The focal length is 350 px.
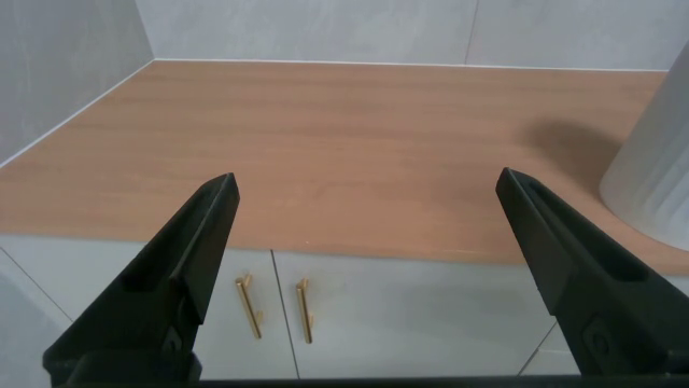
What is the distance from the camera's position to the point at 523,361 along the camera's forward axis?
2.086 ft

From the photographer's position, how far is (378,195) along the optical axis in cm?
48.1

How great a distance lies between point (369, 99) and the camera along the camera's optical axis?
71.0 centimetres

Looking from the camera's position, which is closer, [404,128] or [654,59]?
[404,128]

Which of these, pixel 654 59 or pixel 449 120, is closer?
pixel 449 120

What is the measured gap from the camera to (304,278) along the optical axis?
466 millimetres

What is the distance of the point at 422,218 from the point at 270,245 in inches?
7.54

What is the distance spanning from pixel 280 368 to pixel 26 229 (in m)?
0.497

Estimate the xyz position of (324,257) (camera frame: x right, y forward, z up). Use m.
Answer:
(-0.025, 0.427, -0.071)

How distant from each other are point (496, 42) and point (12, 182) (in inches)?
37.86

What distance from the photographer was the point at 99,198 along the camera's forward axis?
0.476 m

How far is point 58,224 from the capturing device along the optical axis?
0.441 m

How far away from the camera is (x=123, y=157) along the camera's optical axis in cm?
54.9

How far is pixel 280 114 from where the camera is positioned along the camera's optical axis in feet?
2.158

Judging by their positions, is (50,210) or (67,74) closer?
(50,210)

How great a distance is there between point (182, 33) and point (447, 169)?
72.3 cm

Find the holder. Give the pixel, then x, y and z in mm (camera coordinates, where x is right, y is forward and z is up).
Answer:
[657,151], at (348, 386, 52)

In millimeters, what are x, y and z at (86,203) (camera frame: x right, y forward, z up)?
(-351, 469, -7)
